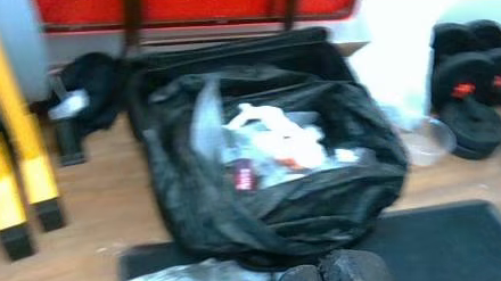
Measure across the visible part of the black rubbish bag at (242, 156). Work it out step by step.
Physical span ≈ 48.0 cm
Opposite edges: (151, 172), (392, 130)
Span in the image = √((392 − 151)² + (172 − 130)²) = 245 px
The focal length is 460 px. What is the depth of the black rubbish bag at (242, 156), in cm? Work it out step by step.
Distance = focal length × physical span / span in the image = 460 × 48.0 / 245 = 90.1 cm
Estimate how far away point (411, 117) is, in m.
1.291
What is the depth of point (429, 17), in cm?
125.3
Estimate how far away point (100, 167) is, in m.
1.062
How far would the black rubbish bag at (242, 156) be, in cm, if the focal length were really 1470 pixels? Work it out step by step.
Distance = focal length × physical span / span in the image = 1470 × 48.0 / 245 = 288.0 cm
